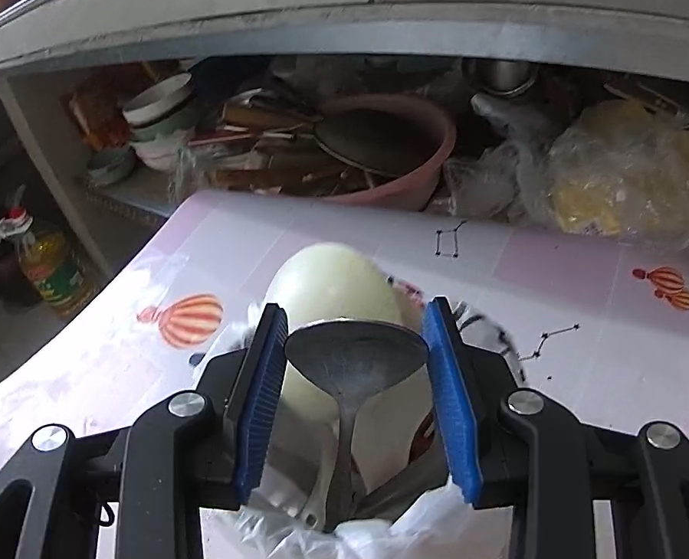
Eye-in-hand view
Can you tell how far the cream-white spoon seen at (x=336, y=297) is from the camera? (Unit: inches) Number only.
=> 5.8
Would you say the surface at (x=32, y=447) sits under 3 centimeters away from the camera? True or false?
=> False
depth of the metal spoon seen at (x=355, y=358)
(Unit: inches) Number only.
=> 4.9
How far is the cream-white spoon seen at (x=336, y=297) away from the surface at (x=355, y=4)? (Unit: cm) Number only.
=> 16.8
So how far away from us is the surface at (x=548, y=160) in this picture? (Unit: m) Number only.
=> 0.398
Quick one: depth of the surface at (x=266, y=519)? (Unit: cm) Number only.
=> 12.6
